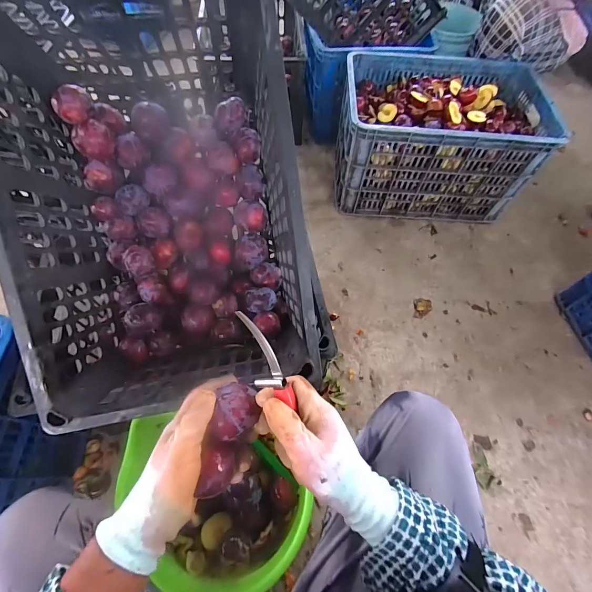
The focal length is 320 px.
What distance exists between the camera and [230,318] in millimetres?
571

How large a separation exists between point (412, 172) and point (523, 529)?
855mm

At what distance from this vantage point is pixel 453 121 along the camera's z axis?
0.805 meters

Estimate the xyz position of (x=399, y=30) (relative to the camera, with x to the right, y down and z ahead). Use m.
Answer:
(0.318, -0.812, 0.988)

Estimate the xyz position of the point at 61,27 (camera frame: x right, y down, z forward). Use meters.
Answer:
(-0.274, -0.315, 0.378)

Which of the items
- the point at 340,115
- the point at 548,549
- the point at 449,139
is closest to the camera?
the point at 548,549

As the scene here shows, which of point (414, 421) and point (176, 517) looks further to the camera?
point (414, 421)

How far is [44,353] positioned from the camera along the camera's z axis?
1.248 feet

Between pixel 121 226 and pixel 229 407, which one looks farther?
pixel 121 226

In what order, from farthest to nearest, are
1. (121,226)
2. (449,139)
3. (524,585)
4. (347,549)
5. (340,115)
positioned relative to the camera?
(340,115), (449,139), (121,226), (347,549), (524,585)

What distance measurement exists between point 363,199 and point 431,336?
0.453m

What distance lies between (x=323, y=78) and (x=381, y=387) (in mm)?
945

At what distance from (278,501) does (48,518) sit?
28.3 cm

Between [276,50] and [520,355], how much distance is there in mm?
892

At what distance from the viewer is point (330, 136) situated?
1.134m

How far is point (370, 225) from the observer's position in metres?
1.058

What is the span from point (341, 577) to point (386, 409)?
186 mm

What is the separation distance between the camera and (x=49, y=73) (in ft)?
1.465

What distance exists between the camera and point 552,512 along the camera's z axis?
661 millimetres

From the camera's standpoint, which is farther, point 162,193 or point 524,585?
point 162,193

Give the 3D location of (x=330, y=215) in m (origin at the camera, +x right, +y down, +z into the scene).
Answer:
(0.110, -0.257, 1.034)

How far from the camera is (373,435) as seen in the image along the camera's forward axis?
0.402 metres

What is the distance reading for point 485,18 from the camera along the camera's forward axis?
0.845 metres
